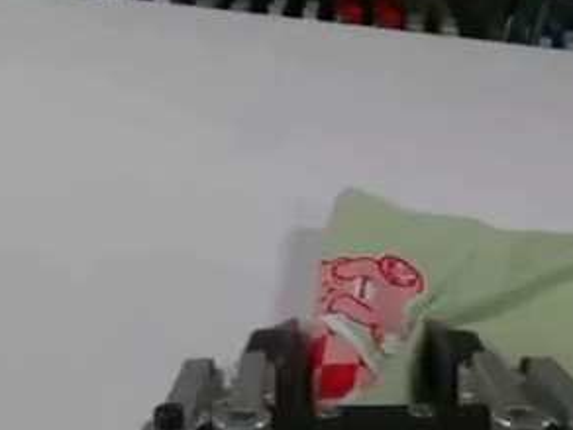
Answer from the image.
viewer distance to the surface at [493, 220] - 12.9 inches
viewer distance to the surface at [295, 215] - 12.6 inches
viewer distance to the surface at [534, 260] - 11.7 inches
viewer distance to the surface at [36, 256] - 11.0 inches
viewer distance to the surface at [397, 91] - 17.8 inches
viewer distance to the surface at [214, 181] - 13.4 inches
